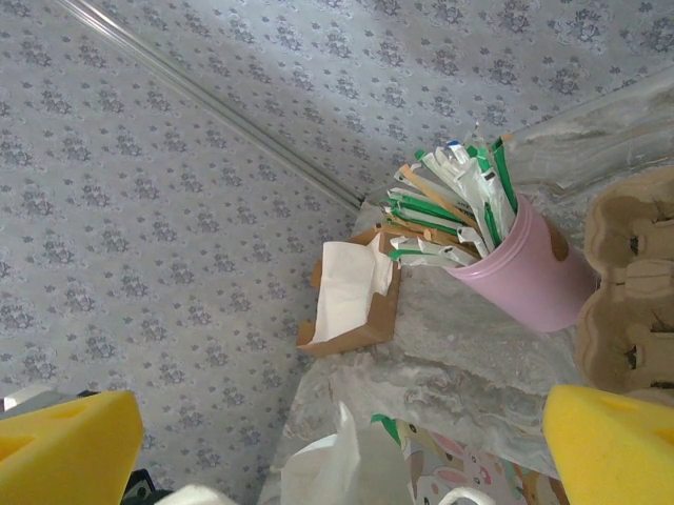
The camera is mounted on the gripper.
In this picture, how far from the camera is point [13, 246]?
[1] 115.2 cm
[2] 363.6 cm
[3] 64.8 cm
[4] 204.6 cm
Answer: [3] 64.8 cm
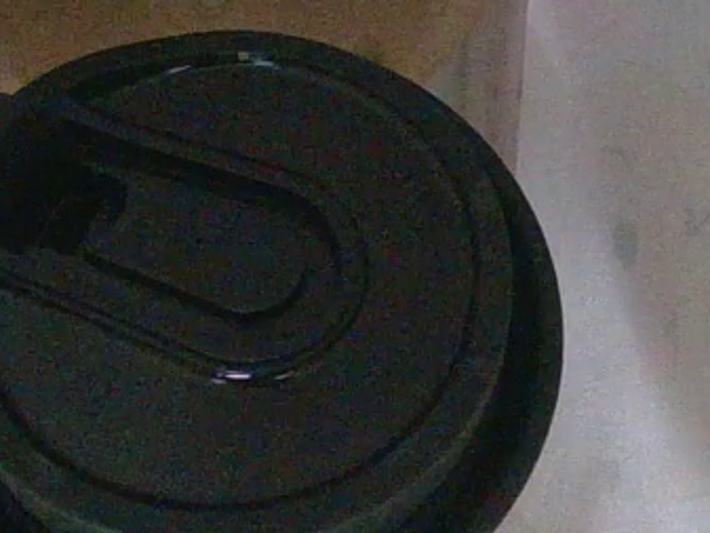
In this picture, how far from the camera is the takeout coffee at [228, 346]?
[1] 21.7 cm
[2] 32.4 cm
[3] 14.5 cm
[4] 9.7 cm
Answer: [4] 9.7 cm
